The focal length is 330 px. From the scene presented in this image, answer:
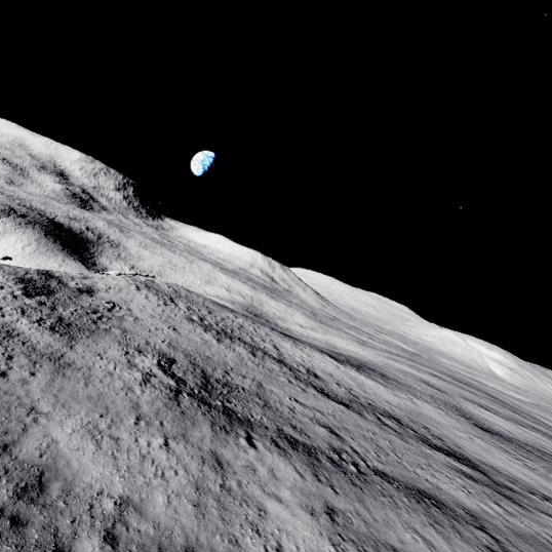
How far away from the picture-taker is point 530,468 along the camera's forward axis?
1286 inches

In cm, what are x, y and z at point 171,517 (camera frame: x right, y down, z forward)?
(-285, 655, 913)

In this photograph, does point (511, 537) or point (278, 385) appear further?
point (278, 385)

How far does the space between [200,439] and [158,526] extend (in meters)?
4.79

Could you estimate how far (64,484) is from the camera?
28.5 feet

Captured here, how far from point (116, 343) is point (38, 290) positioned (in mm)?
9019

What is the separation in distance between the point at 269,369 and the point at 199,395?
12.4m

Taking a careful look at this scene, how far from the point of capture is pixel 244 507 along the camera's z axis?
10.7 m

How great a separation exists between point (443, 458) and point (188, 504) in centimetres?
2160

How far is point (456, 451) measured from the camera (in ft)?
92.1

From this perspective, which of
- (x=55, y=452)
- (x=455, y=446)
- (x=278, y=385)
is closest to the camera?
(x=55, y=452)

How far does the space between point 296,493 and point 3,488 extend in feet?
29.9

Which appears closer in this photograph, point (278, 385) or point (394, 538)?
point (394, 538)

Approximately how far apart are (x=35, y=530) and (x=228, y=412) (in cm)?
1041

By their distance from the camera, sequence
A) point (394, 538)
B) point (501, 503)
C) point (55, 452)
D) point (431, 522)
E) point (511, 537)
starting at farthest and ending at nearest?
1. point (501, 503)
2. point (511, 537)
3. point (431, 522)
4. point (394, 538)
5. point (55, 452)

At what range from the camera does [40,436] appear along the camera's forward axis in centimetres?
1004

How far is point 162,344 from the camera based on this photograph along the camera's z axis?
24.4 metres

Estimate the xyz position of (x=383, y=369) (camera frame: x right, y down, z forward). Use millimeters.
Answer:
(20350, 18034, 64824)

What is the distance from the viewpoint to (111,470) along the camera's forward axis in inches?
388

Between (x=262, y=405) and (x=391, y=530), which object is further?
(x=262, y=405)

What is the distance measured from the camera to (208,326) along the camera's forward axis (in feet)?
118

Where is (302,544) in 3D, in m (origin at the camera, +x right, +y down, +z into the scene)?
(0.73, 7.87, 10.08)

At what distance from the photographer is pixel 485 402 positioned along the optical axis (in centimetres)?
7314
